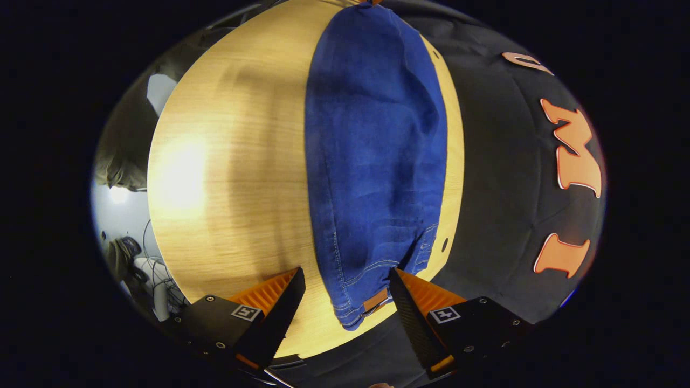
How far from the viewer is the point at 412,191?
0.695ft

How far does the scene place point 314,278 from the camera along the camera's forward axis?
5.93 inches

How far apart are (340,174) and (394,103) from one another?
131 mm

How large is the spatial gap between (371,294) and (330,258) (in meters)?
0.107

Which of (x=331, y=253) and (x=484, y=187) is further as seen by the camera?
(x=484, y=187)

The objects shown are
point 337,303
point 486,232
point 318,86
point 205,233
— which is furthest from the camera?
point 486,232

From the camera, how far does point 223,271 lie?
9.4 centimetres

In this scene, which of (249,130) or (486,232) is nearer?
(249,130)

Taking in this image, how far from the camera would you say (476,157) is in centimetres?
48.7

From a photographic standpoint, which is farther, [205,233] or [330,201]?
[330,201]

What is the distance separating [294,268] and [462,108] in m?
0.803

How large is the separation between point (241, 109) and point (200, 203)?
0.077 meters

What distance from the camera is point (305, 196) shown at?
0.438 ft

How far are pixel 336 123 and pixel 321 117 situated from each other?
0.050ft

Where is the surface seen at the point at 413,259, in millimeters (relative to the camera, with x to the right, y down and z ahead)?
(112, 115, 255)

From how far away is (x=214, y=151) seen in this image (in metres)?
0.083

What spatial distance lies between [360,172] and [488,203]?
0.573 metres

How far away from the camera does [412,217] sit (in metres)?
0.224

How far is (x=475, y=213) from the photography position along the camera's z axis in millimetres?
504

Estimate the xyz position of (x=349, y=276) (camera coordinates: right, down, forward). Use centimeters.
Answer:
(0.4, 9.5, 16.8)

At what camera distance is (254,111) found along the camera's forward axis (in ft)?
0.310

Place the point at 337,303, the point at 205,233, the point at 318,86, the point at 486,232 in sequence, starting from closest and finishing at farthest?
the point at 205,233, the point at 318,86, the point at 337,303, the point at 486,232

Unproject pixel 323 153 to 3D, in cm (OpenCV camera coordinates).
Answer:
(-1.8, -4.1, 13.2)
